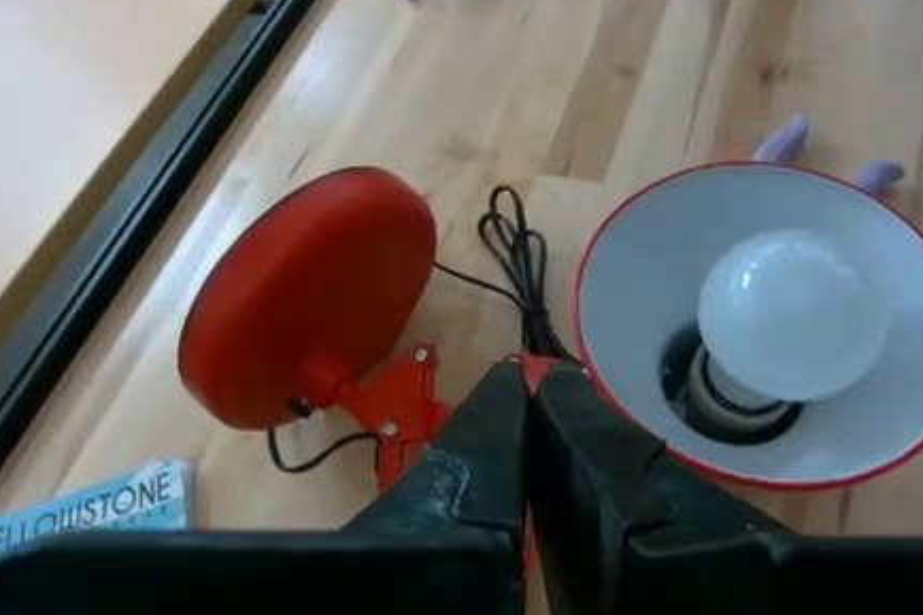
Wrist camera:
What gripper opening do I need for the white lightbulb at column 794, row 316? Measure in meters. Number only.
0.058
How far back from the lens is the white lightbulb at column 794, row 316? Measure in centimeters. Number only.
22.8
